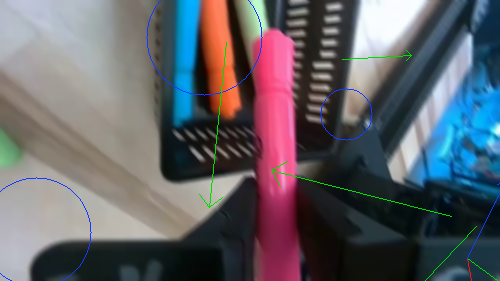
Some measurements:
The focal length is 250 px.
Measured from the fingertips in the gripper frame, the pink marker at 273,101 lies 2 millimeters left, 36 millimeters up and 1 millimeter forward.
